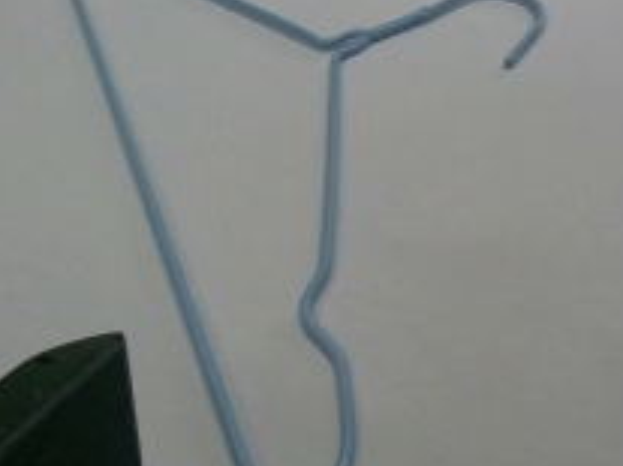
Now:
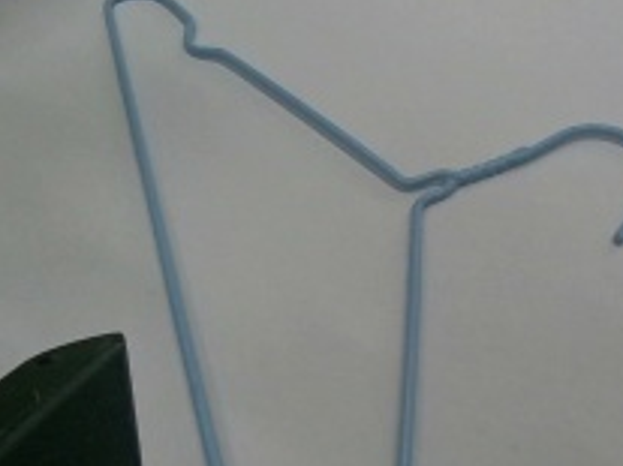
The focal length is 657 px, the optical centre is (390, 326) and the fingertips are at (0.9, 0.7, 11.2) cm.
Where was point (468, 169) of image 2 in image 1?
[378, 27]
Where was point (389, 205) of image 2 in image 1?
[311, 65]
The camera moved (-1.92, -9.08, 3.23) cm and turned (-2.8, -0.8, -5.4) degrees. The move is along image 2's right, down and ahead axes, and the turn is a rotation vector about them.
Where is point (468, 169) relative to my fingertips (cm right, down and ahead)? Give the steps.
Same point in image 1: (378, 27)
Lens distortion: small
With the camera's turn undone = (378, 27) rotated by (2.8, 0.8, 5.4) degrees = (417, -12)
Shift in y = -12 - 169 = -181 px
Pixels from centre = -12 - 326 = -338 px
Depth = (focal length · move down - pixels from centre · move ahead) / shift = (657 · (-9.08) - (-338) · 3.23) / (-181) = (-5965.56 - (-1091.74)) / (-181) = -4873.82 / (-181) = 26.9 cm
Right of the camera = (x - centre x) · depth / focal length = (468 - 390) · 26.9 / 657 = 3.2 cm
Down from the camera = (y - centre y) · depth / focal length = (169 - 326) · 26.9 / 657 = -6.4 cm
From the fingertips = (right, down, depth) - fingertips = (3.2, -6.4, 26.9) - (0.9, 0.7, 11.2) = (2.3, -7.1, 15.7) cm
Between the fingers? no
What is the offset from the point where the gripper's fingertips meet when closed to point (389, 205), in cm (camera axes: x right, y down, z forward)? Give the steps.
Same point in image 1: (311, 65)
Lens distortion: small
With the camera's turn undone = (311, 65) rotated by (2.8, 0.8, 5.4) degrees = (346, 21)
Shift in y = 21 - 205 = -184 px
Pixels from centre = 21 - 326 = -305 px
Depth = (focal length · move down - pixels from centre · move ahead) / shift = (657 · (-9.08) - (-305) · 3.23) / (-184) = (-5965.56 - (-985.15)) / (-184) = -4980.41 / (-184) = 27.1 cm
Right of the camera = (x - centre x) · depth / focal length = (389 - 390) · 27.1 / 657 = 0.0 cm
Down from the camera = (y - centre y) · depth / focal length = (205 - 326) · 27.1 / 657 = -5.0 cm
From the fingertips = (right, down, depth) - fingertips = (0.0, -5.0, 27.1) - (0.9, 0.7, 11.2) = (-0.9, -5.7, 15.9) cm
Between the fingers? no
